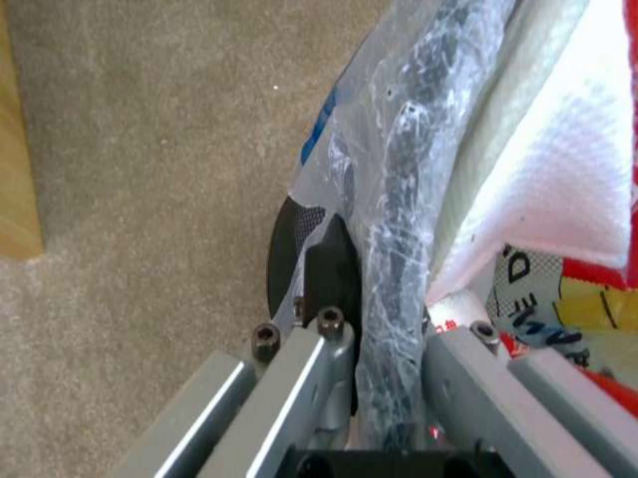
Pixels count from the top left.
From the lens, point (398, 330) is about 0.09 m away.
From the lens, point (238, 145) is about 0.41 m away.
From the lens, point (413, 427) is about 0.10 m away.
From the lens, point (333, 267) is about 0.12 m away.
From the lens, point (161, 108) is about 0.40 m away.
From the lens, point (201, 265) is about 0.37 m away.
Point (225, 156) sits 0.40 m from the camera.
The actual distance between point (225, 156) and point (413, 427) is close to 0.36 m.
